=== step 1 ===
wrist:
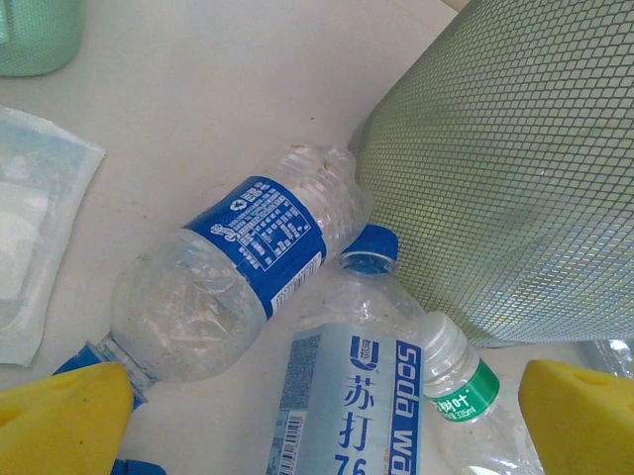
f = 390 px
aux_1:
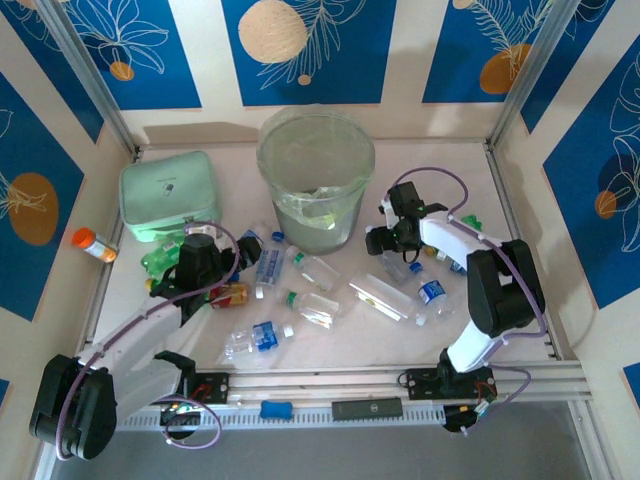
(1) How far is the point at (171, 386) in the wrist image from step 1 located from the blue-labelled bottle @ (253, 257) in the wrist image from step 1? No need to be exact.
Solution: 7 centimeters
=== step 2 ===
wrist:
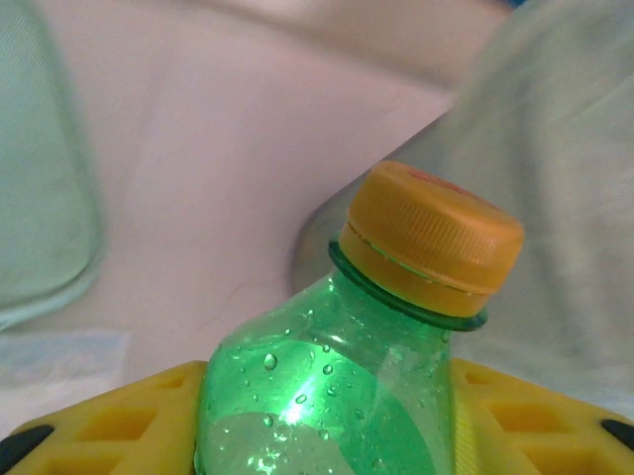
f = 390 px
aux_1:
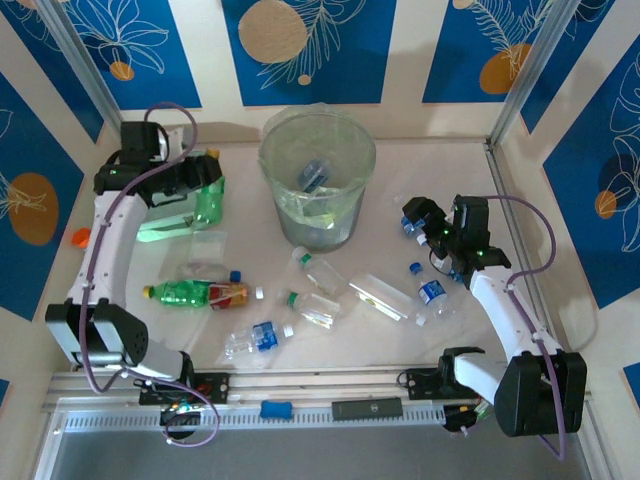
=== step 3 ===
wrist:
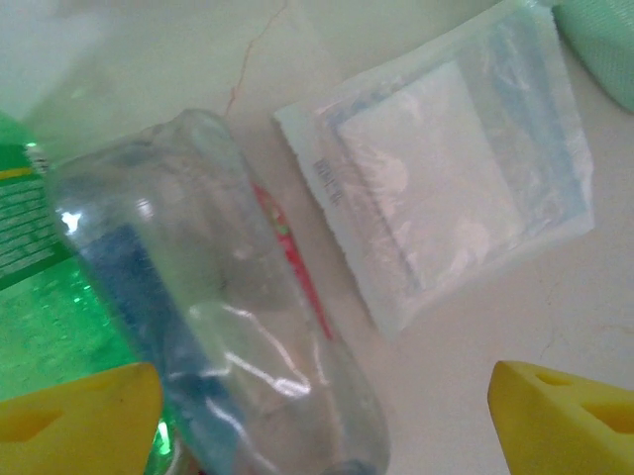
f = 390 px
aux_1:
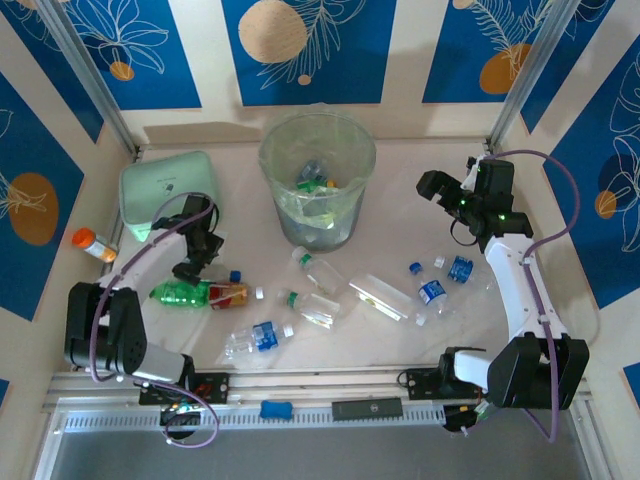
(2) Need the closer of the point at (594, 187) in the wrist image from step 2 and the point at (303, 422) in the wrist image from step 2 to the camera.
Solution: The point at (303, 422) in the wrist image from step 2
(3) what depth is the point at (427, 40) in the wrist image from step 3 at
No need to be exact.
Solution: 14 centimeters
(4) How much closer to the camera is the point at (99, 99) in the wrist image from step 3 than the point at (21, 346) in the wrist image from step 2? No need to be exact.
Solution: 15 centimeters
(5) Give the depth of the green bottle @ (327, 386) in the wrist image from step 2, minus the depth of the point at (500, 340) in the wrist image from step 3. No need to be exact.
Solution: -10 centimeters
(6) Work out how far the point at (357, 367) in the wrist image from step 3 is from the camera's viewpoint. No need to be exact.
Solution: 16 centimeters
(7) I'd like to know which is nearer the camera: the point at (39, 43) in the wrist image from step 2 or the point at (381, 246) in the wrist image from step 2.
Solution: The point at (381, 246) in the wrist image from step 2
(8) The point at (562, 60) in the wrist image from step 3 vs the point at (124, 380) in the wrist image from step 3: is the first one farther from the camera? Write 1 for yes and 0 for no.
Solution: 1
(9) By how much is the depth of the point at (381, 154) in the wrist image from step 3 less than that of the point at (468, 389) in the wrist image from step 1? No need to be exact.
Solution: 6 centimeters
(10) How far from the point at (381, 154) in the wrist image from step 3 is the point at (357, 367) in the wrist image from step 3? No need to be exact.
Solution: 9 centimeters
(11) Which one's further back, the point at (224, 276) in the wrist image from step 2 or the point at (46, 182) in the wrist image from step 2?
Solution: The point at (224, 276) in the wrist image from step 2
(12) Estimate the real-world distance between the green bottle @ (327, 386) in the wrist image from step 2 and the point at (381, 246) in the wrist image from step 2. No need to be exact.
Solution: 3 centimeters
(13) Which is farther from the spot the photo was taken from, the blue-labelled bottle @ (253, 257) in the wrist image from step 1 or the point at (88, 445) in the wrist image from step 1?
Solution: The blue-labelled bottle @ (253, 257) in the wrist image from step 1
